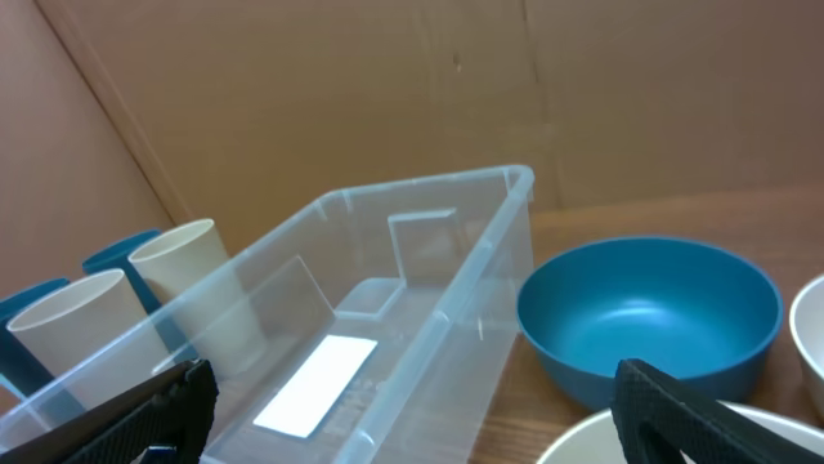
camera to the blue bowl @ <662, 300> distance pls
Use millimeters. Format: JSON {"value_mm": 356}
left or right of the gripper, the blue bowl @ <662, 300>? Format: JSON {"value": "right"}
